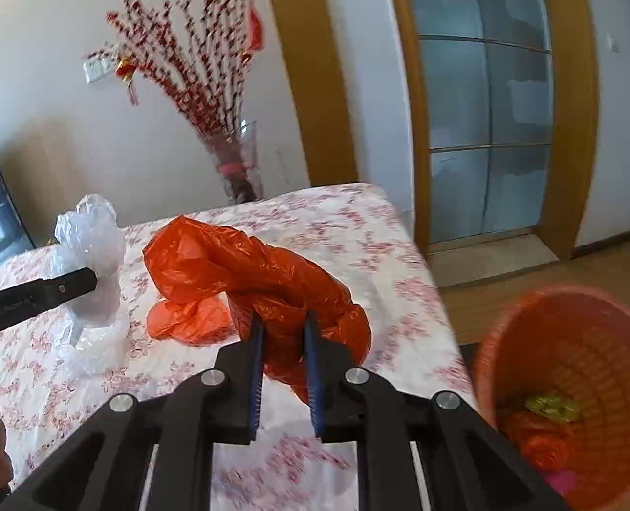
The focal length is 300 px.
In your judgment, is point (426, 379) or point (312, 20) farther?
point (312, 20)

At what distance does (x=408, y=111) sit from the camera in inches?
33.41

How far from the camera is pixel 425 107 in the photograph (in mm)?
828

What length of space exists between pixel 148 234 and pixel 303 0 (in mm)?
759

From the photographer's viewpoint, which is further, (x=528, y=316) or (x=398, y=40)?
(x=398, y=40)

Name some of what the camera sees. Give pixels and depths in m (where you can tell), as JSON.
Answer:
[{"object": "wall", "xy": [42, 75]}, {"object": "orange bag", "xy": [267, 285], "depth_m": 0.118}, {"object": "floor", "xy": [619, 260]}, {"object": "basket", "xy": [579, 368]}, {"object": "vase", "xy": [240, 163], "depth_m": 0.627}]

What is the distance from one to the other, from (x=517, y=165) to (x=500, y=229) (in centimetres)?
38.8

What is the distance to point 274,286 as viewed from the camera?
4.68 inches

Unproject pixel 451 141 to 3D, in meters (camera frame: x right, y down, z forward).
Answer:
(0.636, -0.511, 1.201)

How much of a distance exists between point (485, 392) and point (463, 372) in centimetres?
3.0

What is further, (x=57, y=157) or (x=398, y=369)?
(x=57, y=157)

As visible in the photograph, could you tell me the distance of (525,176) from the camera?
129.5 centimetres

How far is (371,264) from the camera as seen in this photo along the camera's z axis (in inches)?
14.48

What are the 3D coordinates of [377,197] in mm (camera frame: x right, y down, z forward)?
(108, -98, 501)

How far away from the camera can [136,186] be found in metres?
0.95

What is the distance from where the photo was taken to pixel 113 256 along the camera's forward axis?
0.590ft

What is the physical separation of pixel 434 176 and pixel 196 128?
3.635 ft

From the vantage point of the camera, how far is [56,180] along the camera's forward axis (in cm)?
89.1
